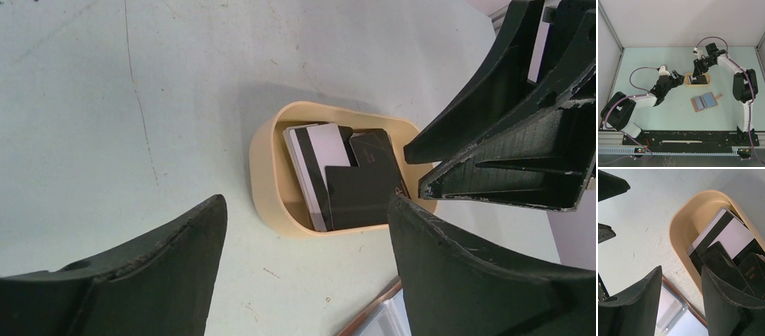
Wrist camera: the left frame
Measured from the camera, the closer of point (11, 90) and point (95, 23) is point (11, 90).
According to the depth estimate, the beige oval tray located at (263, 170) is 23.0 centimetres from the camera.
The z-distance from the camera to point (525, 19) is 18.6 centimetres.
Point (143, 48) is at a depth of 23.6 centimetres.
